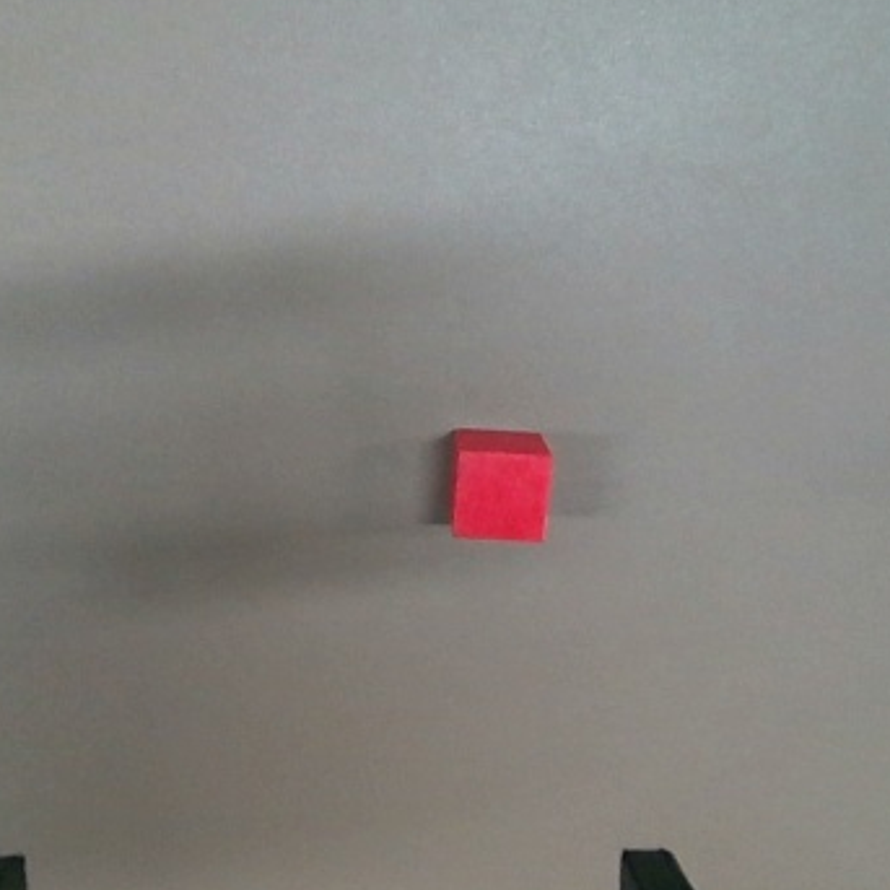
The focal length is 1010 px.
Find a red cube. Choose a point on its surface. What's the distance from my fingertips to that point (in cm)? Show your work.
Where the fingertips would meet: pixel (326, 868), depth ≈ 16.4 cm
Red cube: pixel (502, 486), depth ≈ 38.0 cm
Ahead = object depth − fingertip depth = 38.0 − 16.4 = 21.6 cm
Right of the fingertips ≈ 5.2 cm
Down from the fingertips ≈ -6.6 cm
Distance = √(ahead² + right² + down²) = √(21.6² + 5.2² + (-6.6)²) = 23.2 cm
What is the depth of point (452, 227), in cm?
38.4
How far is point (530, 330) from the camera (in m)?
0.396
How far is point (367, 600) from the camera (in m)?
0.431
